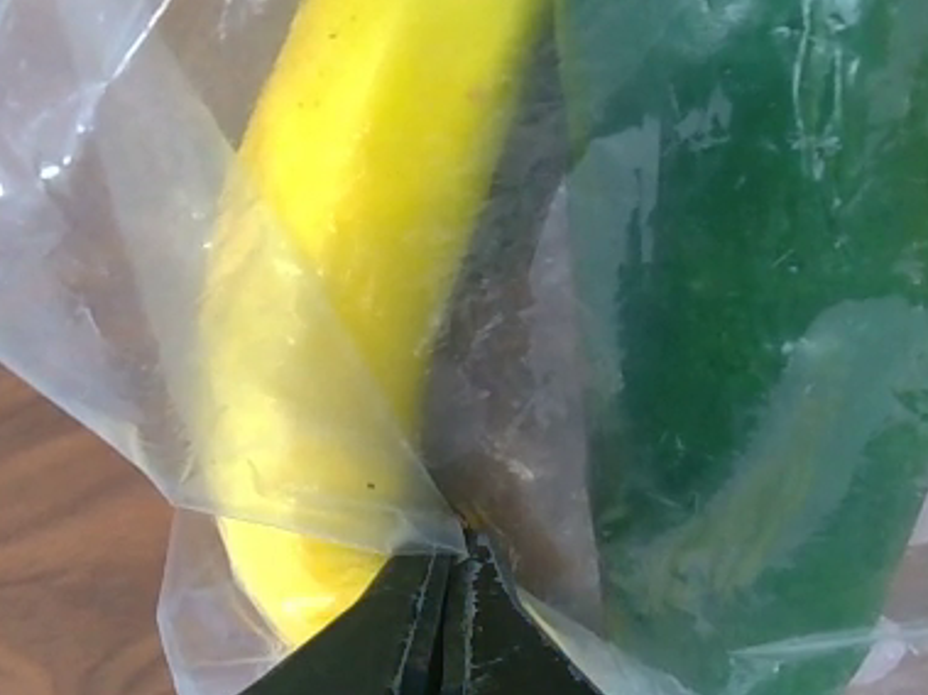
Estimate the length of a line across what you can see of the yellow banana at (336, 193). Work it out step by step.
True span ≈ 2.9 cm
Edge pixels: (240, 171), (471, 225)
Span in pixels = sqrt((471 - 240)^2 + (225 - 171)^2) = 237 px
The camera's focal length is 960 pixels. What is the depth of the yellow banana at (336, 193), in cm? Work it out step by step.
Distance = focal length * true span / span in pixels = 960 * 2.9 / 237 = 11.7 cm
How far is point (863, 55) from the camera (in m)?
0.095
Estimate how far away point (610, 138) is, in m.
0.108
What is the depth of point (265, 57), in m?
0.137
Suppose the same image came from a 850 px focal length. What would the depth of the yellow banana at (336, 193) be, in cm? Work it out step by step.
Distance = focal length * true span / span in pixels = 850 * 2.9 / 237 = 10.4 cm
